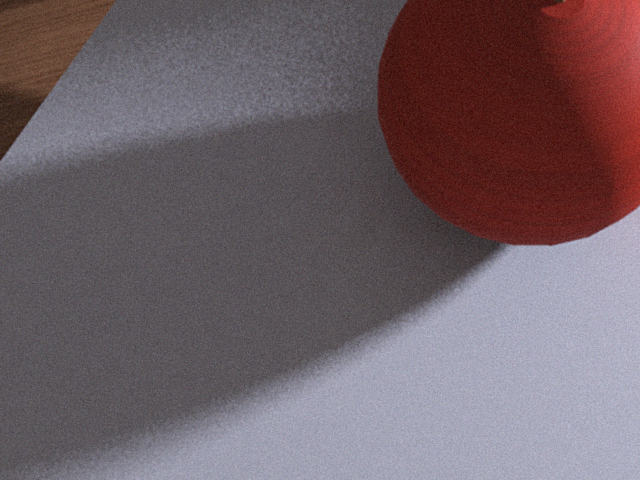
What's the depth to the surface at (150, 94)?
270 mm.

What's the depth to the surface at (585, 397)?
233 mm.

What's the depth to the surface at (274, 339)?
240 mm.

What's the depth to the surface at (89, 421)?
231 mm.

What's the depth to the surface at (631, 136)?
206 mm.

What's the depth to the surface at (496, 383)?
235 mm.

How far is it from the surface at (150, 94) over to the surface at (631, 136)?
121 mm.

